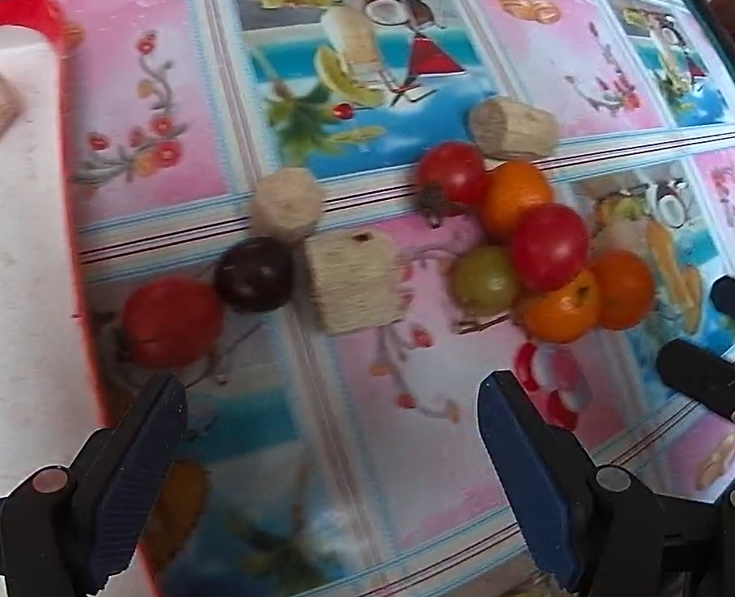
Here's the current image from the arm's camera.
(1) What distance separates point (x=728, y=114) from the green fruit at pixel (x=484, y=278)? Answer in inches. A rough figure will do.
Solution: About 14 inches
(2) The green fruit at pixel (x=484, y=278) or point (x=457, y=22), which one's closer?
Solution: The green fruit at pixel (x=484, y=278)
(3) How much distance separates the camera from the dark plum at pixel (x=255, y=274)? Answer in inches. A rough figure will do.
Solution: About 6 inches
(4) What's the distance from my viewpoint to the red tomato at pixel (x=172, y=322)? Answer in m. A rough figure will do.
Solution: About 0.14 metres
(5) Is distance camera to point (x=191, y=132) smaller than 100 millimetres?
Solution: No
